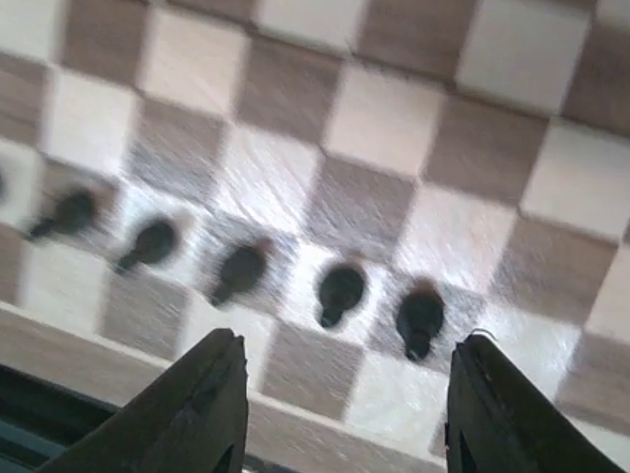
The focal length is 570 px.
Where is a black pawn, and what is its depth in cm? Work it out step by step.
Pixel: (340, 294)
Edges: (322, 280), (350, 308)
Size in the image = √((350 − 322)² + (308 − 280)²) = 40 px
True size ≈ 1.3 cm
Depth = focal length × true size ÷ size in the image = 570 × 1.3 ÷ 40 = 18.5 cm
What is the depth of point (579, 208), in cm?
16.6
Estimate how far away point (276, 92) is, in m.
0.17
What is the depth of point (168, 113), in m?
0.18
